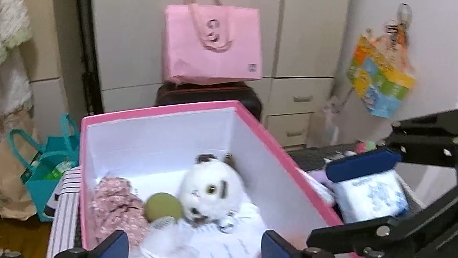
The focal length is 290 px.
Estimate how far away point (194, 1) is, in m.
0.896
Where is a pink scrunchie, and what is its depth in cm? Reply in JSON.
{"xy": [117, 209], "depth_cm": 30.9}
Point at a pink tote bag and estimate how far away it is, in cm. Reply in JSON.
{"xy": [212, 42], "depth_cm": 89.8}
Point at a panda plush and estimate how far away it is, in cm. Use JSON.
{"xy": [210, 189], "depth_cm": 32.4}
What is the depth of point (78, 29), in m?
1.118
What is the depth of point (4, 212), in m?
0.936
